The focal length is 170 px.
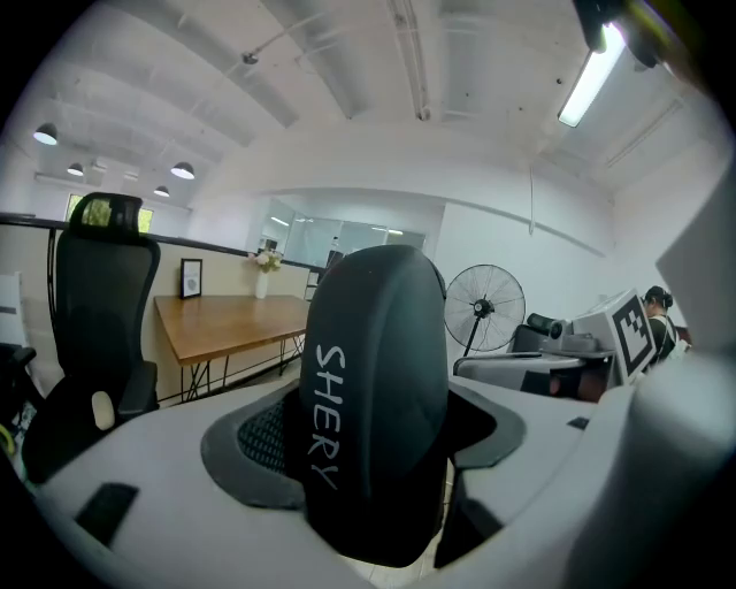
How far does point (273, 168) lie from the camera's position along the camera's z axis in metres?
2.627

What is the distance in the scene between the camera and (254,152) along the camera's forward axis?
2.814 metres

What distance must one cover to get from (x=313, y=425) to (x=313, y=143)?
11.766ft

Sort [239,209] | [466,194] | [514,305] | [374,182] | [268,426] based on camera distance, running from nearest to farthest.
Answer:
[268,426], [514,305], [466,194], [374,182], [239,209]

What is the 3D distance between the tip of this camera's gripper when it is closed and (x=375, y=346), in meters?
0.049

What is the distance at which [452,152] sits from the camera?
167.6 centimetres

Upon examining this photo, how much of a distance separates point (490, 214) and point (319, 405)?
2274 mm

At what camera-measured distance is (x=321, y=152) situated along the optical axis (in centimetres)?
226.6

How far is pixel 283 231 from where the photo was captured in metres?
4.073

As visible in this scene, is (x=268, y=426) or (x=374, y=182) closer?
(x=268, y=426)

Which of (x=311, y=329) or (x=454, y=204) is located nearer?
(x=311, y=329)

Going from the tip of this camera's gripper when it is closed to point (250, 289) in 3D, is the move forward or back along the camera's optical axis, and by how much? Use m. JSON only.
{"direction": "forward", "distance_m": 0.954}

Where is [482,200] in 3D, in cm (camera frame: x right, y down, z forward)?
(126.4, -104.4, 160.2)

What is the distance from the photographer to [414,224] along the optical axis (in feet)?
12.039

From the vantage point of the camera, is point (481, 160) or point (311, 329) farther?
point (481, 160)

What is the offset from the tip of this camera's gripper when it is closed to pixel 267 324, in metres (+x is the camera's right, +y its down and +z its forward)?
(-0.459, 0.084, 0.592)

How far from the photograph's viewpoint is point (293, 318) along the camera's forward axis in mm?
884

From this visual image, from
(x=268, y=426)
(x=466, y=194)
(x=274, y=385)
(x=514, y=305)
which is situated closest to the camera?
(x=268, y=426)

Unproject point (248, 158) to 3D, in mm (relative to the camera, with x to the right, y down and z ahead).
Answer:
(-2721, -3090, 2867)

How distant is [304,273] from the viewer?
1.598 m

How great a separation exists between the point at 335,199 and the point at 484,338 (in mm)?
4210

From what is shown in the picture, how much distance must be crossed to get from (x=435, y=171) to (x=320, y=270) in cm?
183.1

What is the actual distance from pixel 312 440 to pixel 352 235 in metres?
4.422

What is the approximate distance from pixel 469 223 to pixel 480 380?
2072mm

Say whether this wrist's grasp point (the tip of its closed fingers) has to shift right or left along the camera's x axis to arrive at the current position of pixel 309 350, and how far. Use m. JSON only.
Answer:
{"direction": "left", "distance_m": 0.039}

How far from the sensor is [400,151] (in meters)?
1.873

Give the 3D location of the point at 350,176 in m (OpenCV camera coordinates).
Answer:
(-0.257, -1.605, 2.099)
